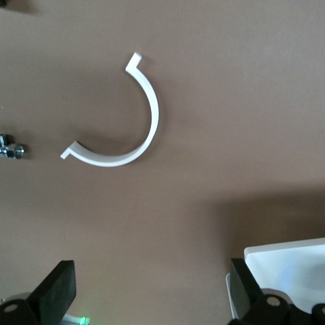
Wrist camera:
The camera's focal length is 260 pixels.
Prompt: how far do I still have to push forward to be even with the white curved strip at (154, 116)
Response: 21.8cm

